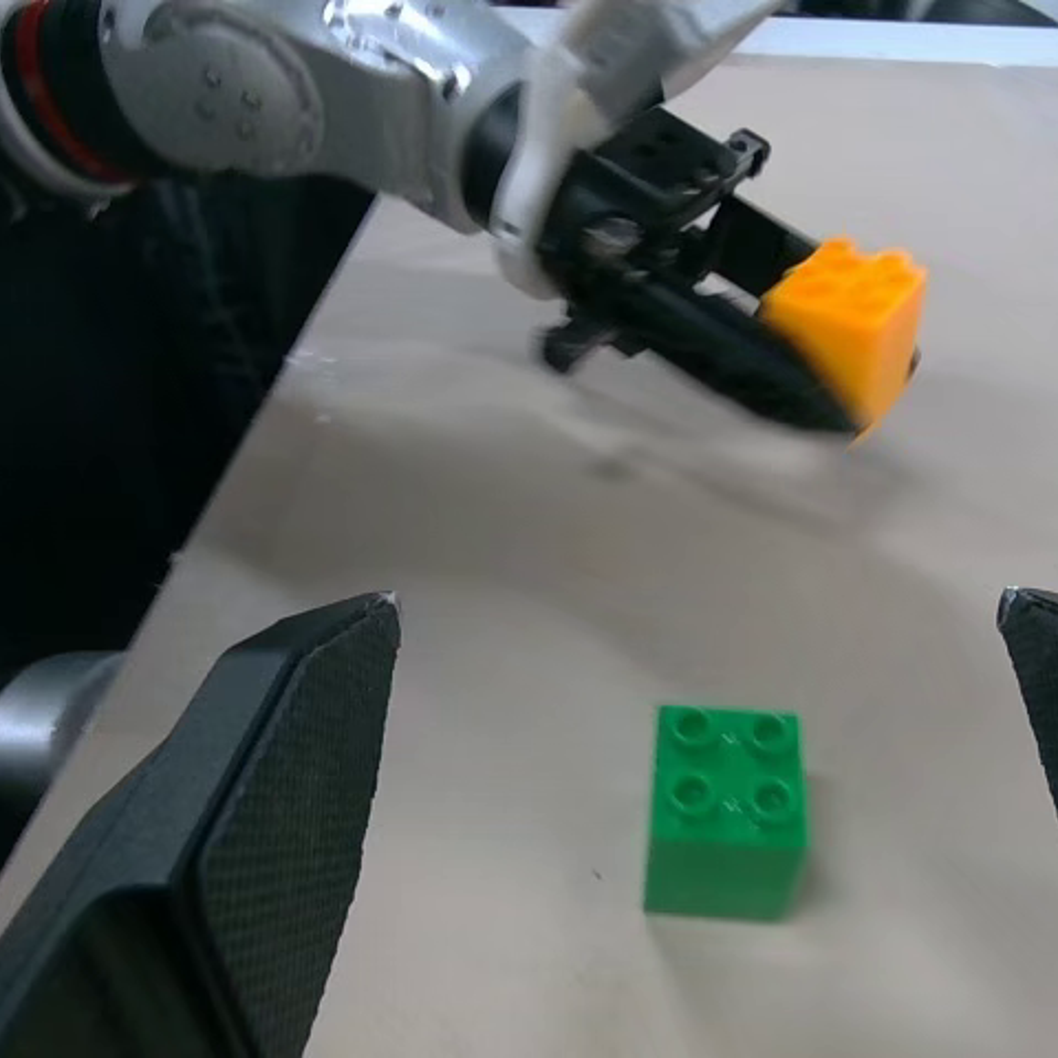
closer to camera: the yellow-orange cube at x=849, y=320 or the green cube at x=730, y=810? Answer: the green cube
What gripper opening do I need for the green cube at x=730, y=810? Roughly is fine. Say it as you would aloud. Answer: thirty-one millimetres
What's the overall length of the green cube at x=730, y=810? Roughly is fine. Say it as you would aloud. Answer: forty-eight millimetres
Distance between the yellow-orange cube at x=849, y=320 and the green cube at x=730, y=810 please
Roughly is fine. Say it as you would aloud. Answer: one hundred thirty-two millimetres
